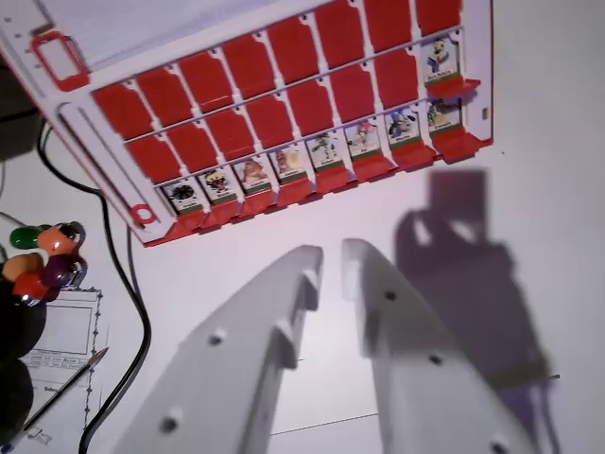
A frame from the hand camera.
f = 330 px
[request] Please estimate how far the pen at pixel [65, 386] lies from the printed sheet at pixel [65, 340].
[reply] The Euclidean distance from the pen at pixel [65, 386] to the printed sheet at pixel [65, 340] measures 3.9 cm.
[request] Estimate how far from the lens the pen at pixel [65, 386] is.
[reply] In this image, the depth of the pen at pixel [65, 386] is roughly 29.3 cm.
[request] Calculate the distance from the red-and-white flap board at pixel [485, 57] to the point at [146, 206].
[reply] The distance separating the red-and-white flap board at pixel [485, 57] and the point at [146, 206] is roughly 27.6 cm.
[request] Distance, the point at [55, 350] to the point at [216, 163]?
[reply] Going straight from the point at [55, 350] to the point at [216, 163] covers 23.5 cm.
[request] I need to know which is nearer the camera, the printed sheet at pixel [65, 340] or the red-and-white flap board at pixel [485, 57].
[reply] The nearer to the camera, of the printed sheet at pixel [65, 340] and the red-and-white flap board at pixel [485, 57], is the red-and-white flap board.
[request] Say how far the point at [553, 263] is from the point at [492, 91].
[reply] The point at [553, 263] and the point at [492, 91] sit about 13.4 cm from each other.
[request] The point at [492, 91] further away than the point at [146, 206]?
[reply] no
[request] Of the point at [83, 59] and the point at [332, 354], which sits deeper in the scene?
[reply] Depth comparison of the point at [83, 59] and the point at [332, 354]: the farther is the point at [332, 354].
